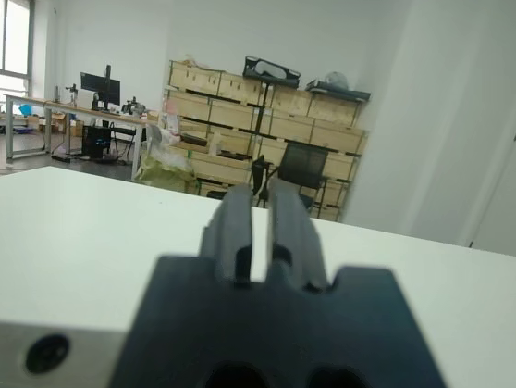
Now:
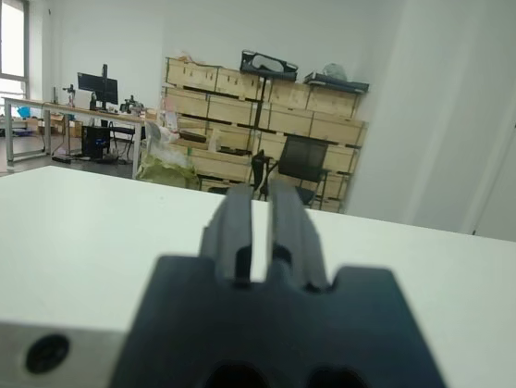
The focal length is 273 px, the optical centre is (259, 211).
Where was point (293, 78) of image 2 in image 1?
[295, 85]
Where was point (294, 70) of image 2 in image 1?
[296, 77]
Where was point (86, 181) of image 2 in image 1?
[85, 182]
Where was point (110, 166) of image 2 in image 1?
[109, 166]
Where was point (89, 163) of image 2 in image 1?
[88, 163]
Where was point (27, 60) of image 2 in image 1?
[30, 58]
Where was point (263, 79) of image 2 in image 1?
[265, 85]
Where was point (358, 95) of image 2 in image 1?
[359, 104]
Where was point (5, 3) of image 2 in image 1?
[11, 0]
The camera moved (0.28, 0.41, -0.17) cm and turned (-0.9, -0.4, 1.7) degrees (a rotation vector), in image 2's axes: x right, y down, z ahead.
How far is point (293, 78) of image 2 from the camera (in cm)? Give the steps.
In image 1: (295, 85)
Lens distortion: small
Corrected for the turn = (295, 85) rotated by (0.9, 0.4, -1.7) degrees = (293, 79)
Shift in y = 79 - 78 = 1 px, too small to triangulate
Depth: about 275.7 cm
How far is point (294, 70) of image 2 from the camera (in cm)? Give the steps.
In image 1: (296, 77)
Lens distortion: small
Corrected for the turn = (296, 77) rotated by (0.9, 0.4, -1.7) degrees = (294, 70)
Shift in x = 294 - 294 = 0 px, too small to triangulate
Depth: about 273.3 cm
